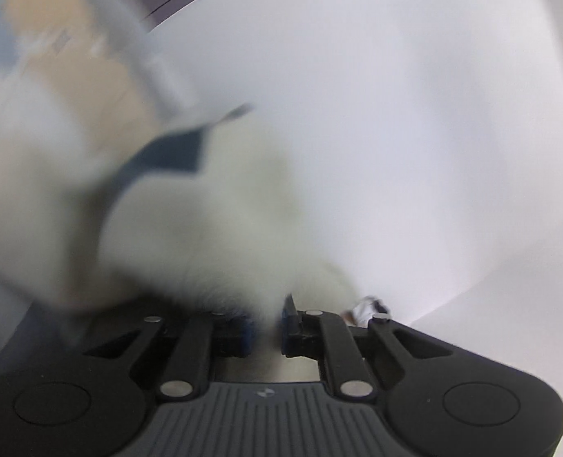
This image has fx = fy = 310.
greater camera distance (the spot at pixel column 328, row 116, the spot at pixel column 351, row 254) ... The spot at pixel column 351, row 254.
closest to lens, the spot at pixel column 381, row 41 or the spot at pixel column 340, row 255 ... The spot at pixel column 381, row 41.
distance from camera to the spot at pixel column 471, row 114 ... 4.1 feet.
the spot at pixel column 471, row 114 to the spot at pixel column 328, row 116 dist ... 2.5 feet.
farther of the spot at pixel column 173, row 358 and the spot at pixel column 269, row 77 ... The spot at pixel column 269, row 77.
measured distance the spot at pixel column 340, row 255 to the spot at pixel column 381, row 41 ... 3.3 feet.
